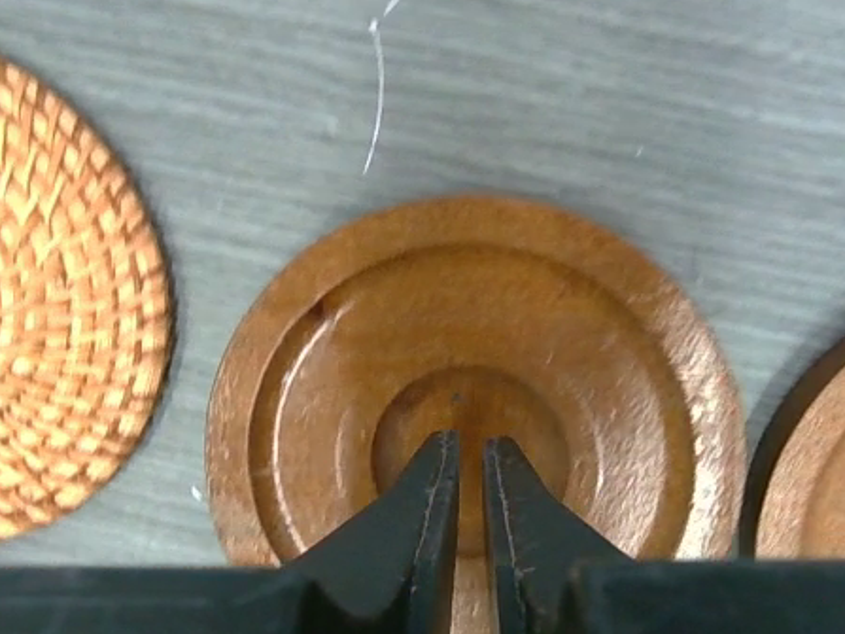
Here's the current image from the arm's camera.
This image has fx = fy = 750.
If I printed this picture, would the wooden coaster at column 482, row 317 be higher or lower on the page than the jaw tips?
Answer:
Higher
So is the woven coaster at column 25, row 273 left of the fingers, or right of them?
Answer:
Left
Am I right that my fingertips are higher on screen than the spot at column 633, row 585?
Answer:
Yes
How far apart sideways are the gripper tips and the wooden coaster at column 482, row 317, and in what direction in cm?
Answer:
Right by 0.3 centimeters
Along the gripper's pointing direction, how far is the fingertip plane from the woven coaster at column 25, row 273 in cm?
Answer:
2.9 centimeters
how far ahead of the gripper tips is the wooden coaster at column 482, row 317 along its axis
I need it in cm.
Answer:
1.9 centimeters
